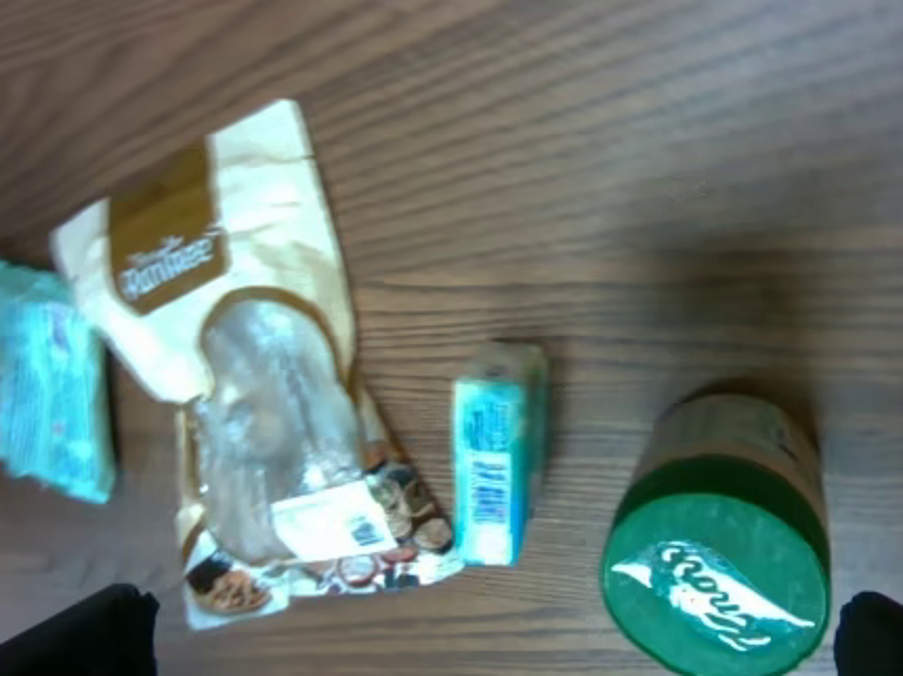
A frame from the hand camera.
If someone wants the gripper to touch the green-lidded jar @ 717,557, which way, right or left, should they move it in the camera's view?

right

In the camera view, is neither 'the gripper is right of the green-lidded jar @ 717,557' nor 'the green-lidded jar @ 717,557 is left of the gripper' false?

no

